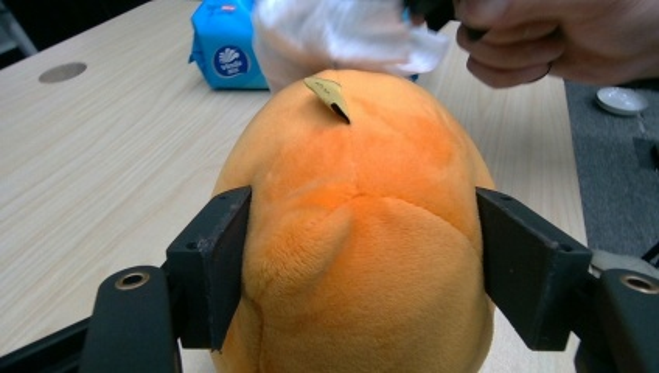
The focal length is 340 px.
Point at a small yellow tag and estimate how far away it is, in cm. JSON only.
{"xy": [325, 89], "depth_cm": 8.4}
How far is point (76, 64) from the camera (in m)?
0.397
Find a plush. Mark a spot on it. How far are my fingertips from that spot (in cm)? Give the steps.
Where the fingertips would meet: pixel (358, 209), depth ≈ 11.4 cm
Plush: pixel (364, 300), depth ≈ 6.4 cm
Forward = object depth - fingertip depth = 6.4 - 11.4 = -5.0 cm
Right of the fingertips ≈ -0.3 cm
Down from the fingertips ≈ 1.4 cm
Straight-line distance = √(forward² + right² + down²) = √((-5.0)² + (-0.3)² + 1.4²) = 5.2 cm
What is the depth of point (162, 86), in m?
0.345
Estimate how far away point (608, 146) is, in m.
1.137
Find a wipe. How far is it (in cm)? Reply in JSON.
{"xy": [319, 34], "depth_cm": 11.2}
